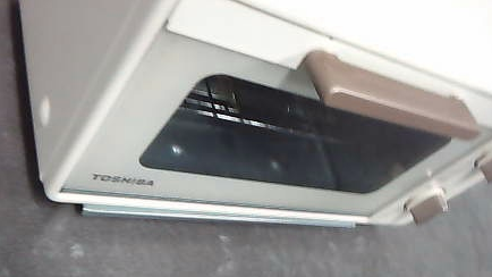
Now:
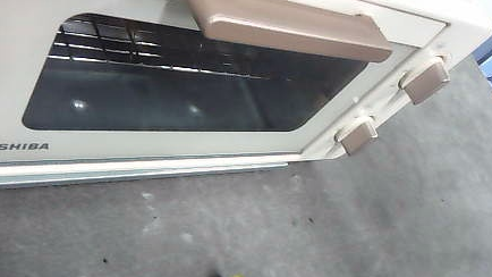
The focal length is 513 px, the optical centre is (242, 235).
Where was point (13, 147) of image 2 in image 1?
[124, 180]
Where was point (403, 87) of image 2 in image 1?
[478, 166]
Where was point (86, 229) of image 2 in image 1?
[168, 263]
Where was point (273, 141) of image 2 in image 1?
[347, 201]
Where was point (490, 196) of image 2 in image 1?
out of view
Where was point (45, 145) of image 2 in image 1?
[151, 182]
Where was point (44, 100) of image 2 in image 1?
[161, 144]
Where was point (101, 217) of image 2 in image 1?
[182, 253]
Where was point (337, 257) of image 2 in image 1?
out of view
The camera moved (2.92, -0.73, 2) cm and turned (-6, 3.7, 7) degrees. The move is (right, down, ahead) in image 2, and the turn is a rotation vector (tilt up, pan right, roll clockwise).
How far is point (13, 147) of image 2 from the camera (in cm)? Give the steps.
Match in image 1: (124, 180)
Lens distortion: small
Corrected for the turn = (124, 180) rotated by (6, -3.7, -7) degrees = (77, 141)
Shift in x = 77 - 13 = 64 px
Pixels from centre = 77 - 242 = -165 px
Depth = (focal length * move right - pixels from centre * move ahead) / shift = (513 * 2.92 - (-165) * 2) / 64 = (1497.96 - (-330)) / 64 = 1827.96 / 64 = 28.6 cm
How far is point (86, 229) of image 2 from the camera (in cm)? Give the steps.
Match in image 1: (168, 263)
Lens distortion: small
Corrected for the turn = (168, 263) rotated by (6, -3.7, -7) degrees = (135, 220)
Shift in x = 135 - 86 = 49 px
Pixels from centre = 135 - 242 = -107 px
Depth = (focal length * move right - pixels from centre * move ahead) / shift = (513 * 2.92 - (-107) * 2) / 49 = (1497.96 - (-214)) / 49 = 1711.96 / 49 = 34.9 cm
